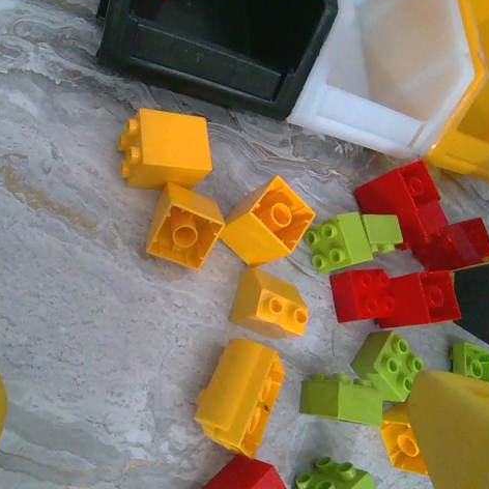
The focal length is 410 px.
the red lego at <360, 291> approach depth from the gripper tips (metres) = 0.149
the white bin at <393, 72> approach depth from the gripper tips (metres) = 0.287
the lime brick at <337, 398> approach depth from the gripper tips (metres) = 0.089
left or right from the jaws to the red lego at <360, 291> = right
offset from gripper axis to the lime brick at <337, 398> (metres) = right by 0.070 / down by 0.096
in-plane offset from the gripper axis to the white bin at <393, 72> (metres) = right by 0.151 / up by 0.055
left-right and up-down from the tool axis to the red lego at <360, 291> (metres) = right by 0.097 / down by 0.067
